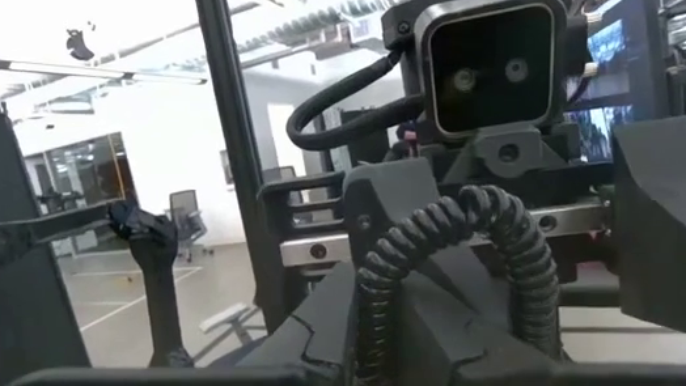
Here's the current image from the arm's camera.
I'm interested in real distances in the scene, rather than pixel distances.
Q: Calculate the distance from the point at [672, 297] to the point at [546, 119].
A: 7.7 cm
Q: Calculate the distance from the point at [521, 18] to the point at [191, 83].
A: 588.0 cm
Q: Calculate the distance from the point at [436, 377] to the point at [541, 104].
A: 13.0 cm
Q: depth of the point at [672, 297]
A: 11.3 cm
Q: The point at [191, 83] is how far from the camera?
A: 550.3 cm
